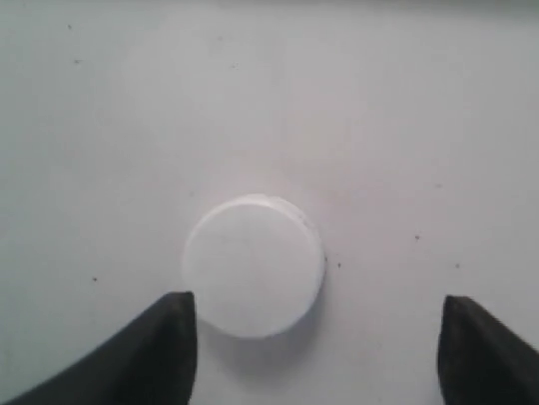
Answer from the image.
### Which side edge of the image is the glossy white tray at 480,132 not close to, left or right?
left

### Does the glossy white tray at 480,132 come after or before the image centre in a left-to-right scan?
after

